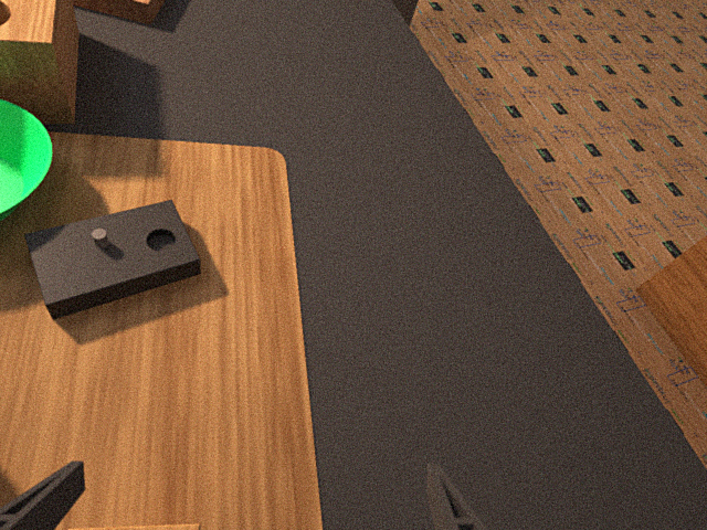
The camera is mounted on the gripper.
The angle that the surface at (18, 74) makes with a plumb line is 0°.
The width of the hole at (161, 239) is 0.015 m.
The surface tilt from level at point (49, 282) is 0°.
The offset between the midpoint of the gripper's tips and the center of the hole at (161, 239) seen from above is 0.152 m.
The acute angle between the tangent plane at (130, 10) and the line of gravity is 0°.
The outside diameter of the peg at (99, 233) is 0.007 m.
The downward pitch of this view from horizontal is 53°.
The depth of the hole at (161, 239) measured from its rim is 0.006 m.
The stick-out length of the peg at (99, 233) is 0.008 m.
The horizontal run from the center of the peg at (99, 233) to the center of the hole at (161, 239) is 0.029 m.
